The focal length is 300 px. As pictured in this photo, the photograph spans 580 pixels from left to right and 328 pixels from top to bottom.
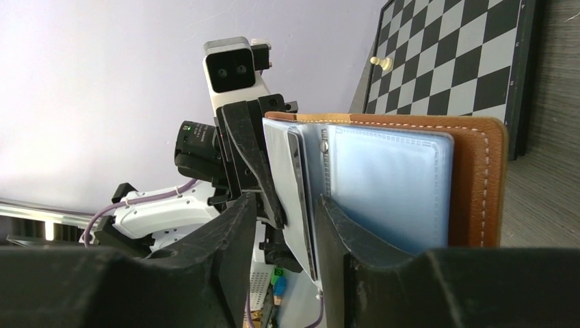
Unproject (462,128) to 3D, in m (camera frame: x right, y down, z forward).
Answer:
(0.052, -0.011, 0.090)

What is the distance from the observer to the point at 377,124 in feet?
0.39

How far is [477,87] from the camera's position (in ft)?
0.95

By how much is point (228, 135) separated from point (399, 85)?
0.30 m

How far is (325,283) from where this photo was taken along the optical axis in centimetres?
10.5

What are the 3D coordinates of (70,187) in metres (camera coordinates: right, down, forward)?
(-0.590, 0.061, 0.781)

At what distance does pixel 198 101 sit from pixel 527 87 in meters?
0.64

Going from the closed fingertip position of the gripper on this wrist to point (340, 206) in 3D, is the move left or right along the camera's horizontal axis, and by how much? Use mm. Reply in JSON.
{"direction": "right", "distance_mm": 25}

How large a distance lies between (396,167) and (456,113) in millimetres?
254

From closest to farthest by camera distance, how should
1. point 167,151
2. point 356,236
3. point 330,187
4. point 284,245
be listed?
point 356,236
point 330,187
point 284,245
point 167,151

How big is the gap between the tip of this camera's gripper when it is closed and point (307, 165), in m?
0.02

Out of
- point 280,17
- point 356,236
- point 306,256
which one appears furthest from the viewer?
point 280,17

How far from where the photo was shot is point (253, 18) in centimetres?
65.4

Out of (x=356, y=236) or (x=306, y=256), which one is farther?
(x=306, y=256)

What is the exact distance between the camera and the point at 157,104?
710 mm

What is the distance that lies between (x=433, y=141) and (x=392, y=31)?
18.85 inches

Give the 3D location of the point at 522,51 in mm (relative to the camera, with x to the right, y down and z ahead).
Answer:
(196, -96, 248)

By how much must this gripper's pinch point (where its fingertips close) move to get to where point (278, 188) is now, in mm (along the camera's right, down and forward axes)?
(-5, -1, 44)

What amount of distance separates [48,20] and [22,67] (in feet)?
0.43

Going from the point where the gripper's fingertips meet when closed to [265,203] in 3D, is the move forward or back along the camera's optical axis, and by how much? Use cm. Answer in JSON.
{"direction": "forward", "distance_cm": 7.2}

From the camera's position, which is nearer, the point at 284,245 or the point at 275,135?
the point at 275,135

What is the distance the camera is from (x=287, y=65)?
700mm

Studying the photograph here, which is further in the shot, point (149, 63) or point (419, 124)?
point (149, 63)

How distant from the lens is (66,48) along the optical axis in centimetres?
64.7

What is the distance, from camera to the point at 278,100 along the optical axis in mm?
261

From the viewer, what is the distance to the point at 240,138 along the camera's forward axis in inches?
9.59

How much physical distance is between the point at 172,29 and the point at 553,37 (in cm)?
65.7
